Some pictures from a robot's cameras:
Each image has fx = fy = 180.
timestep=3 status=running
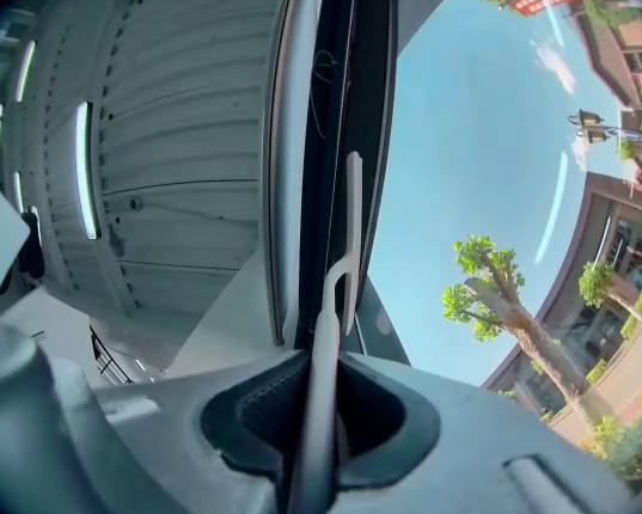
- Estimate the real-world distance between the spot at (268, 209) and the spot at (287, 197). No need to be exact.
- 4 centimetres.
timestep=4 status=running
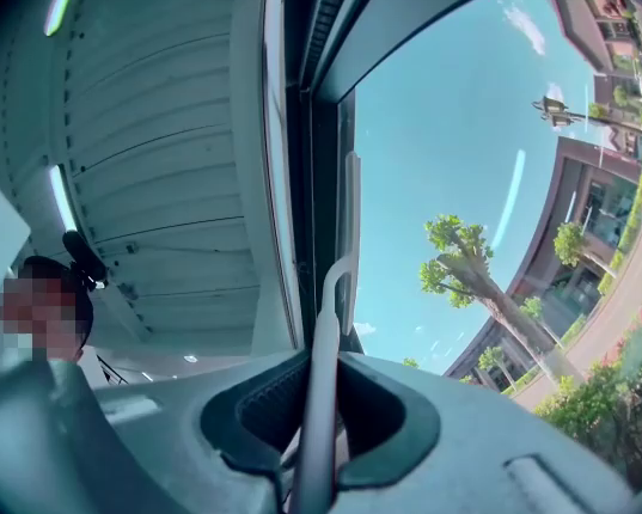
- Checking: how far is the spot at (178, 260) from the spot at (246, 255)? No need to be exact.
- 65 centimetres.
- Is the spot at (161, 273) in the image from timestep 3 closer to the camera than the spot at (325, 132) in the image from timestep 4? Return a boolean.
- False
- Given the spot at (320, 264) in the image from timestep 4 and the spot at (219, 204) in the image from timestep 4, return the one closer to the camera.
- The spot at (320, 264) in the image from timestep 4.
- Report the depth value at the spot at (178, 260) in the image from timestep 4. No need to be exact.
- 138 centimetres.
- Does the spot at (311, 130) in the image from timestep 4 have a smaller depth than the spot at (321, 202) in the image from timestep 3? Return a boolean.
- False
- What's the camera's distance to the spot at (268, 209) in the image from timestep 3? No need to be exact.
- 21 centimetres.
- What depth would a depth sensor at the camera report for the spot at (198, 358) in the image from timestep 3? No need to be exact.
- 28 centimetres.
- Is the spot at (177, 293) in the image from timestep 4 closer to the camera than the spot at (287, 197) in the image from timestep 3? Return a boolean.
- False
